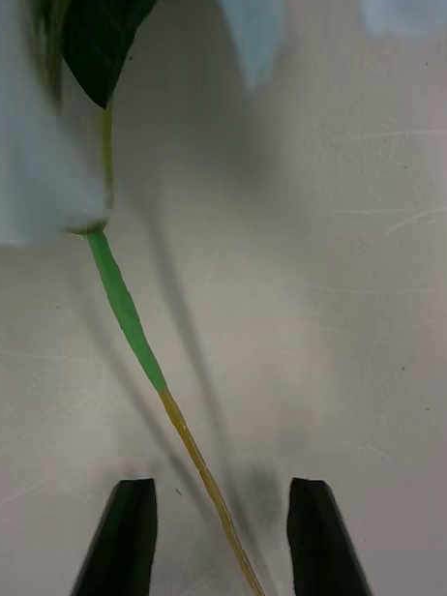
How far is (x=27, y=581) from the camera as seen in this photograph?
11.2 centimetres

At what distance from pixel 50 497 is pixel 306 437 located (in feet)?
0.255

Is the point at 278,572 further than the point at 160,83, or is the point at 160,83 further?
the point at 278,572

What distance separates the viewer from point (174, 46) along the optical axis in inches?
3.89

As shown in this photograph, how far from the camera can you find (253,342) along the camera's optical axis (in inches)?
4.34

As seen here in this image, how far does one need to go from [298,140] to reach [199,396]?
77 millimetres

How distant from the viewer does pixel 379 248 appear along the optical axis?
11.1 centimetres

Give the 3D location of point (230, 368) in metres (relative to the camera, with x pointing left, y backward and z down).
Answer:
(-0.002, -0.110, 0.020)

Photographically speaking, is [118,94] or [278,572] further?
[278,572]

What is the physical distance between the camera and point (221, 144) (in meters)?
0.103

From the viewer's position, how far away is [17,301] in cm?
10.2

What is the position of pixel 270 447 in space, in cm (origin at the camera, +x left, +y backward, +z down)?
(-1.4, -11.5, 4.6)

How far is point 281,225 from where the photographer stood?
10.7 cm

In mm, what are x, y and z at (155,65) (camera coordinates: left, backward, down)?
(18, -99, -61)

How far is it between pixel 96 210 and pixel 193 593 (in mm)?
121

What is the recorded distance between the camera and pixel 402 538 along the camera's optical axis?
0.404 feet

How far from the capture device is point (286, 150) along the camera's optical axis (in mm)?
105

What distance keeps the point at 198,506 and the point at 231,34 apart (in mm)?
135

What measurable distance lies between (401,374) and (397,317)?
18 mm

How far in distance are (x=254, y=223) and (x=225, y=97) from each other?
1.36 inches
